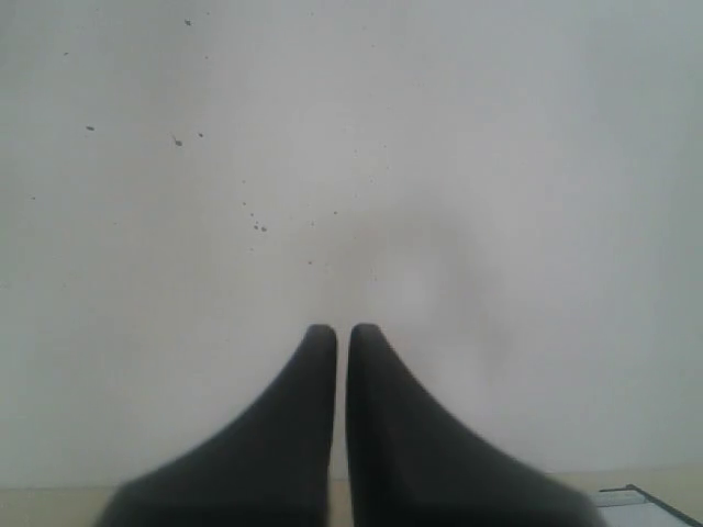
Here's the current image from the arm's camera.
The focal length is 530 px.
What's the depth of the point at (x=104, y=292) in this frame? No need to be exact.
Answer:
621 millimetres.
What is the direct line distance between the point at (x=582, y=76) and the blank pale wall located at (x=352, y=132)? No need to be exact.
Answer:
330 millimetres.
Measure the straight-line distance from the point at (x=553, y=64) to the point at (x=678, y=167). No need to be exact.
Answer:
251 millimetres.
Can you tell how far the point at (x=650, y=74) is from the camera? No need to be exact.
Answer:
745 millimetres.
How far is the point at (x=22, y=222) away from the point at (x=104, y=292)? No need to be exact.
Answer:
116 millimetres.
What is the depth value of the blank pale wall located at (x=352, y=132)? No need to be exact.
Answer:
670 millimetres.
